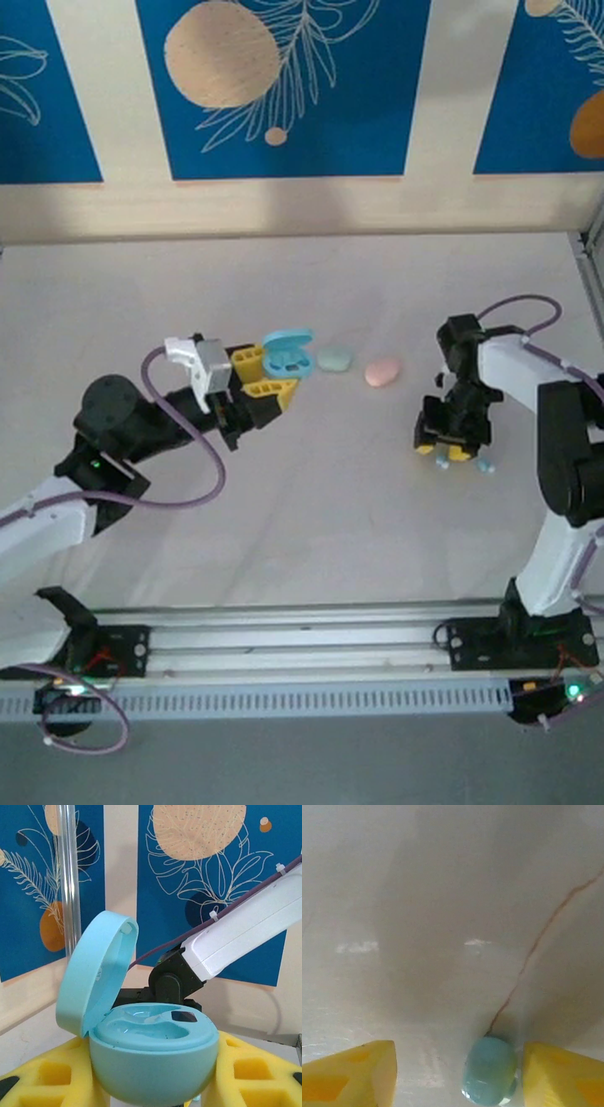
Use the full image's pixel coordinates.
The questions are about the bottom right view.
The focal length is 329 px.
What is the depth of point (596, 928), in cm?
7.2
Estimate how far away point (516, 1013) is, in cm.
9.0
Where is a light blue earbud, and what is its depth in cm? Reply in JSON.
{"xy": [488, 1071], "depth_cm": 8.8}
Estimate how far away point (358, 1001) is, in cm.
9.8
